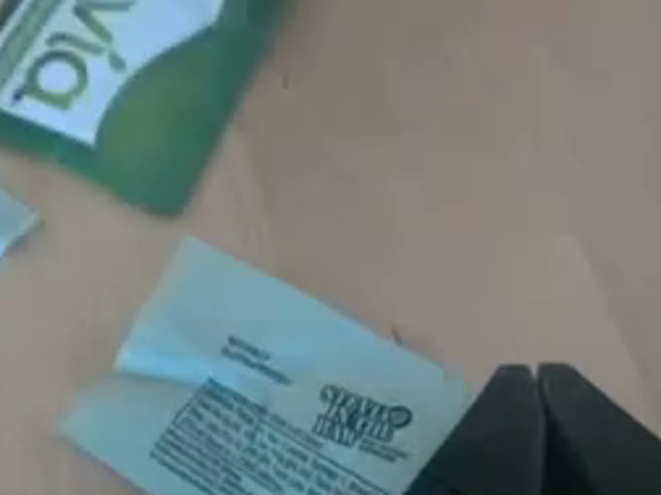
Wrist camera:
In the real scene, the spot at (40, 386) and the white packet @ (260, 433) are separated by 3 cm, point to point.
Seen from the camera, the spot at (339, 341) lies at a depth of 13 cm.
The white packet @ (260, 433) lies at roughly 12 cm from the camera.
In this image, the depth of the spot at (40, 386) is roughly 12 cm.
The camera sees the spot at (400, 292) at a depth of 13 cm.
